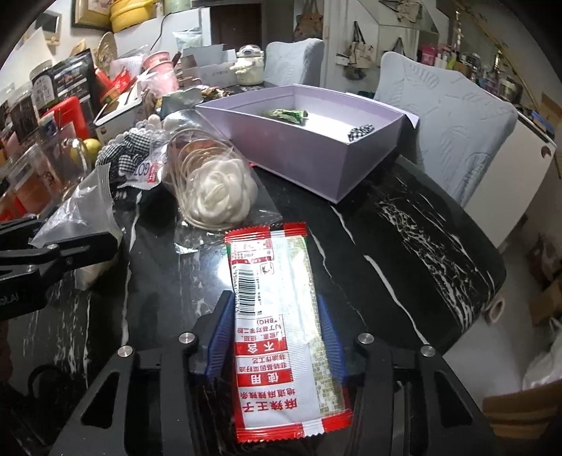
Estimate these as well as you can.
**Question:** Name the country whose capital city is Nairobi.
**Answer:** Kenya

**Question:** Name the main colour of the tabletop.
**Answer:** The tabletop is mainly black.

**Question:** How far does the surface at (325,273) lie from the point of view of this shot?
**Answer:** 0.144 meters

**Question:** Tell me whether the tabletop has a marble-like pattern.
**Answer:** Yes, the tabletop has a marble-like pattern.

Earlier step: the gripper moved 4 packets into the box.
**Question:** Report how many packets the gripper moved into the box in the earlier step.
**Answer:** The gripper moved 4 packets into the box.

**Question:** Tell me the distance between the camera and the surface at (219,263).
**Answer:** 0.149 meters

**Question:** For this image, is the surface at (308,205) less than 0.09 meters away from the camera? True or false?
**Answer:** false

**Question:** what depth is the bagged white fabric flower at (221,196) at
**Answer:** 0.168 meters

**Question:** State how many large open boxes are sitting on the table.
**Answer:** One box

